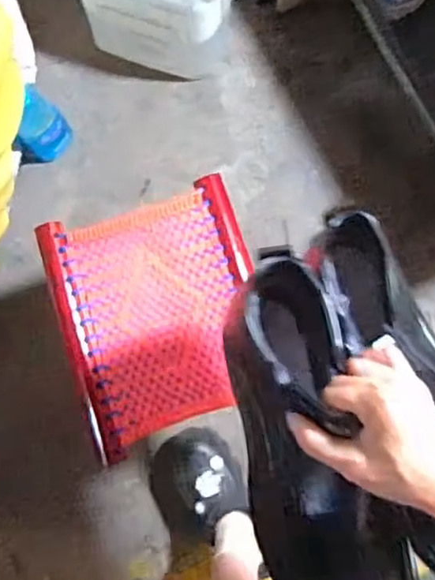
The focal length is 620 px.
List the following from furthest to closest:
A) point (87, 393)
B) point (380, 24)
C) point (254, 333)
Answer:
point (380, 24) > point (87, 393) > point (254, 333)

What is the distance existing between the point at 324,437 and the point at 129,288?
1.439 ft

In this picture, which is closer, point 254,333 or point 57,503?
point 254,333

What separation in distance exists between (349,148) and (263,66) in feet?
0.739

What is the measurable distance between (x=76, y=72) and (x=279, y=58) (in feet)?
1.314

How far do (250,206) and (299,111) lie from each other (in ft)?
0.720

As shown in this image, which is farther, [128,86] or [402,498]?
[128,86]

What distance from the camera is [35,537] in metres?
1.134

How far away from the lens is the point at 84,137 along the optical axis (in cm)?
113.4

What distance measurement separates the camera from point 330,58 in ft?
3.672

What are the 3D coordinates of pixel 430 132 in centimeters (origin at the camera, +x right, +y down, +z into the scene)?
(36.1, -26.9, 105.4)

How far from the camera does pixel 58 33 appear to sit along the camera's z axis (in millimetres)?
1213

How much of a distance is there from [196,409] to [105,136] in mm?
589

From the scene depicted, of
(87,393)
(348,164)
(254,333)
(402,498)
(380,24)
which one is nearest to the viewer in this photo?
(402,498)

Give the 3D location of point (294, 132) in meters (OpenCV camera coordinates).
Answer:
(0.147, -0.300, 1.171)

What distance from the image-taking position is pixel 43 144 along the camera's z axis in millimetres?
1011

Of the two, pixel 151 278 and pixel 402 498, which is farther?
pixel 151 278

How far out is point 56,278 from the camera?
31.69 inches

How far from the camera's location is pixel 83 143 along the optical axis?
1.129 meters

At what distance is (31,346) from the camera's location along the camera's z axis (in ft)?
3.704

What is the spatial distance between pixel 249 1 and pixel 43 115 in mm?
459

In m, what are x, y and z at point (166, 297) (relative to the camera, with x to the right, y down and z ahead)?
(-0.067, 0.010, 0.811)

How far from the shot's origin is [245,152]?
1.128 meters
